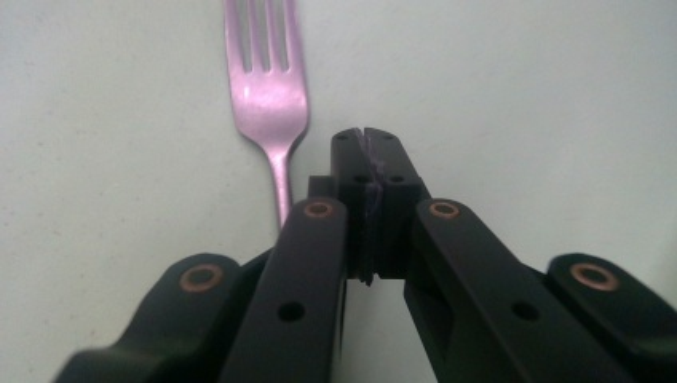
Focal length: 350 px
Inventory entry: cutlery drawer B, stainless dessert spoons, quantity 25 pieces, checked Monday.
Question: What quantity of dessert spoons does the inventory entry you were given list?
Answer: 25 pieces

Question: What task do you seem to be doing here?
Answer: Probably picking up a fork

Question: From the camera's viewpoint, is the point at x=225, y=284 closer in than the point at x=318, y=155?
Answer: yes

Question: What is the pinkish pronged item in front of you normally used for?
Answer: Eating food

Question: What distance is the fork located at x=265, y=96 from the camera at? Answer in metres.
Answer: 0.11

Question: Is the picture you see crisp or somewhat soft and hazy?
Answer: Somewhat soft and hazy

